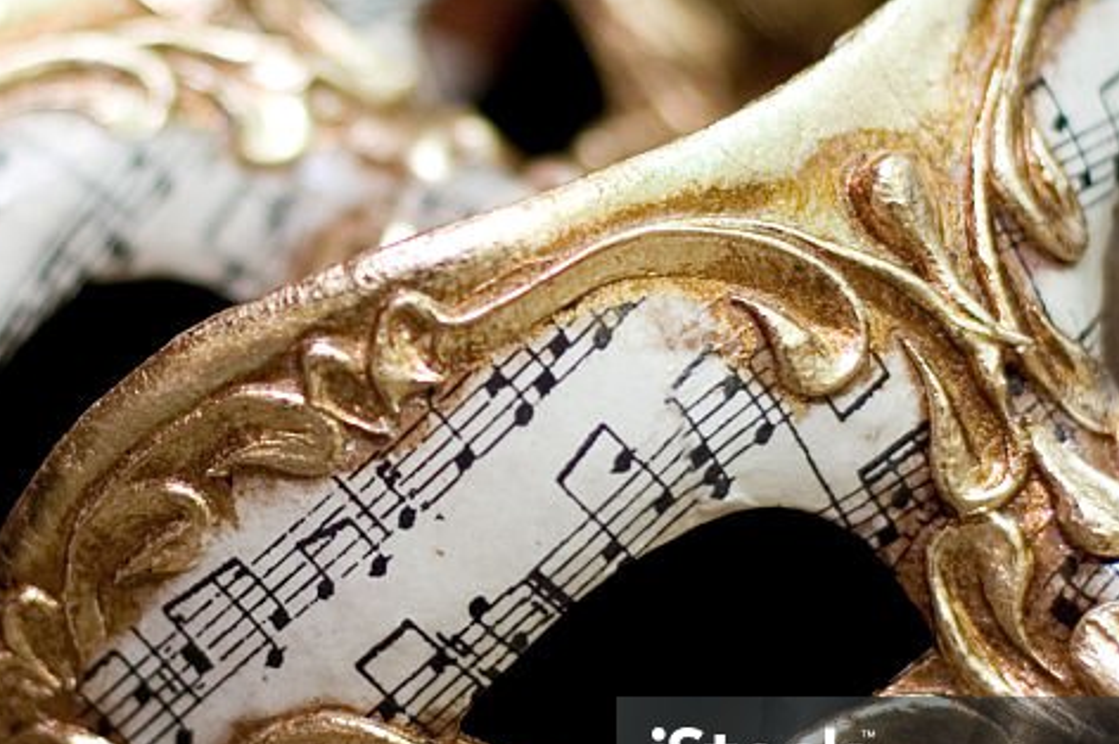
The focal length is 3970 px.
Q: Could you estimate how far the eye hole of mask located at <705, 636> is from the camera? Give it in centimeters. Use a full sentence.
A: The eye hole of mask located at <705, 636> is at a depth of 40.2 centimeters.
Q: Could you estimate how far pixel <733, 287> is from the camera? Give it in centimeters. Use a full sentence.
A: Pixel <733, 287> is at a depth of 38.2 centimeters.
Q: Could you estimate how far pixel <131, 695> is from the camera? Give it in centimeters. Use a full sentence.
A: Pixel <131, 695> is at a depth of 39.8 centimeters.
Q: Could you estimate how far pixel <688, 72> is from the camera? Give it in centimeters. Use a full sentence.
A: Pixel <688, 72> is at a depth of 51.1 centimeters.
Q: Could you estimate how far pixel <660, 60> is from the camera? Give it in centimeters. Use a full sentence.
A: Pixel <660, 60> is at a depth of 50.8 centimeters.
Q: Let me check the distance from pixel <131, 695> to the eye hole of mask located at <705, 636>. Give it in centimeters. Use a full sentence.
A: Pixel <131, 695> and the eye hole of mask located at <705, 636> are 5.8 centimeters apart.
